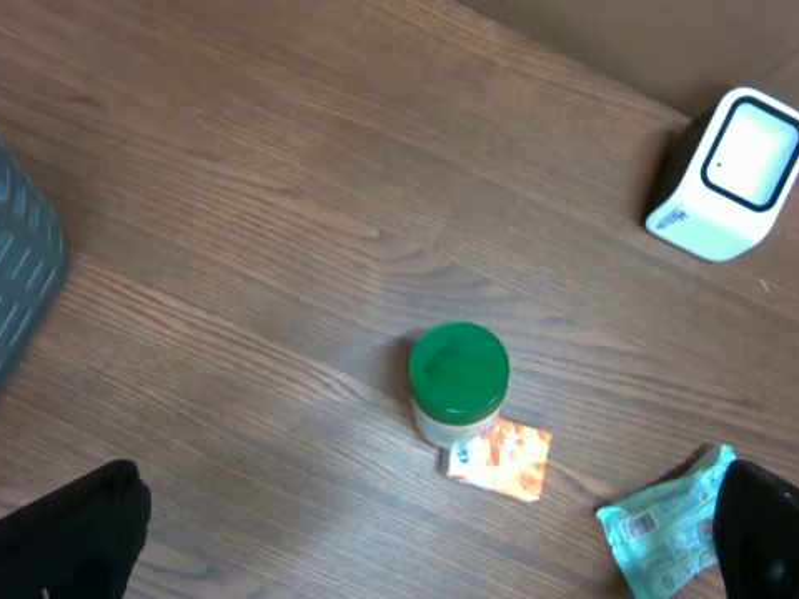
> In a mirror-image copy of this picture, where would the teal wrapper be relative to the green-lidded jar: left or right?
left
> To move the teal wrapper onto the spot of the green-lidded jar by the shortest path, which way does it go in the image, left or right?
left
